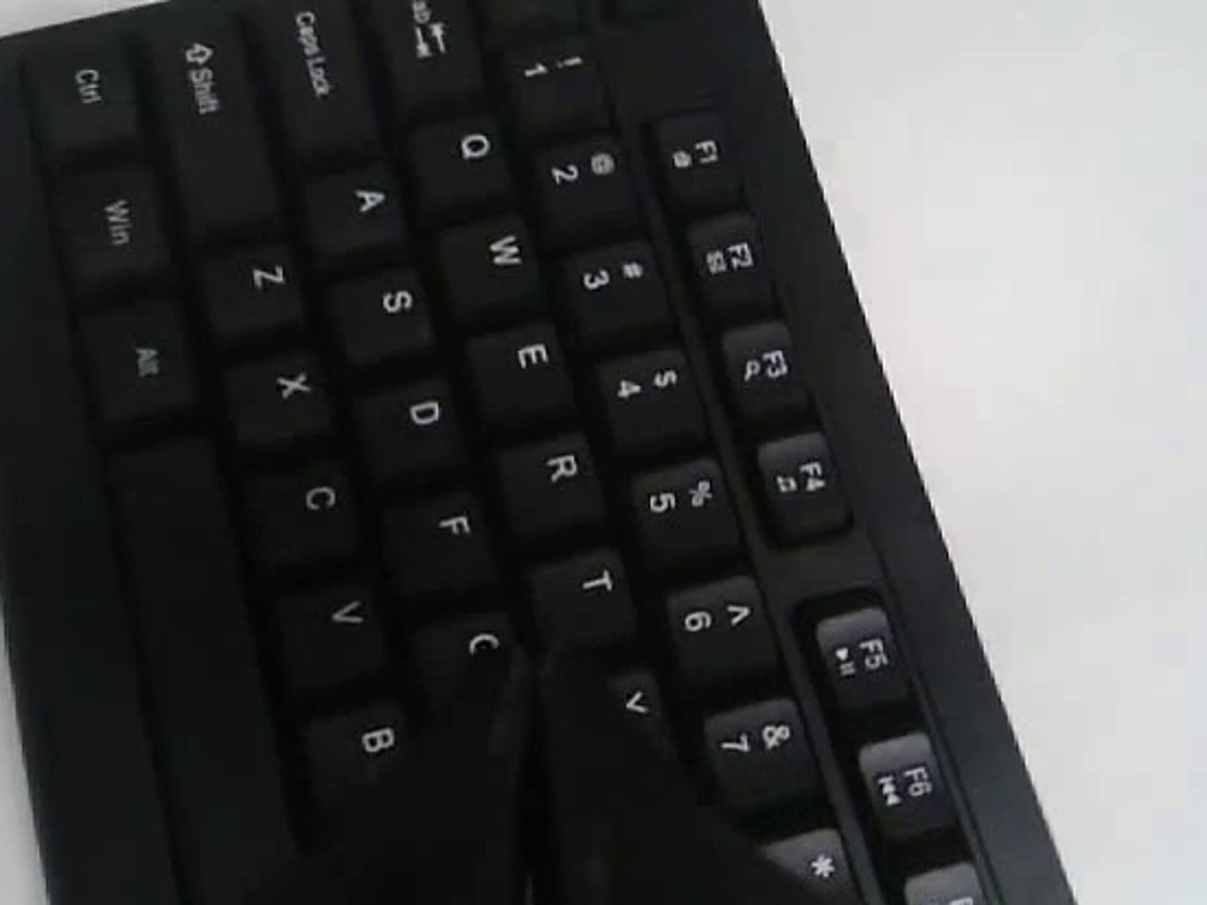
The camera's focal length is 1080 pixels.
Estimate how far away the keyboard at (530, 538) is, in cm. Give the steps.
True size ≈ 14.8 cm
Endpoints: (2, 598), (923, 494)
Size in pixels = √((923 − 2)² + (598 − 494)²) = 927 px
Distance = focal length × true size ÷ size in pixels = 1080 × 14.8 ÷ 927 = 17.2 cm
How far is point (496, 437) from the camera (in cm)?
17.3
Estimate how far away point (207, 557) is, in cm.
16.8
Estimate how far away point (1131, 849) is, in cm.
17.7
